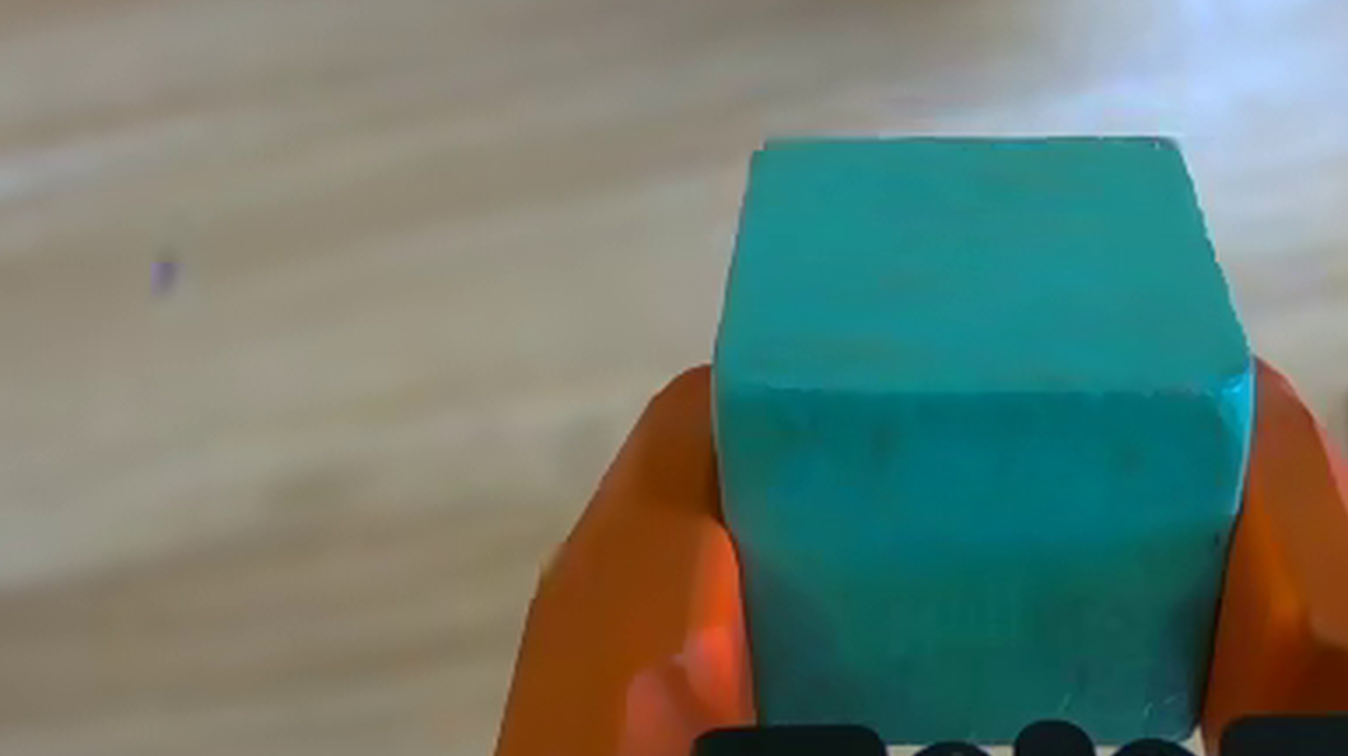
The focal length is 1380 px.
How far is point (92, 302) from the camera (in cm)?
22.6
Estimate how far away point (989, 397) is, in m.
0.100
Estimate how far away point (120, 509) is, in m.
0.247
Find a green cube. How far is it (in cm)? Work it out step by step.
Pixel: (975, 428)
Endpoints: (716, 441), (1251, 441)
Size in pixels = 1251 − 716 = 535 px
True size ≈ 4.0 cm
Depth = focal length × true size / size in pixels = 1380 × 4.0 / 535 = 10.3 cm
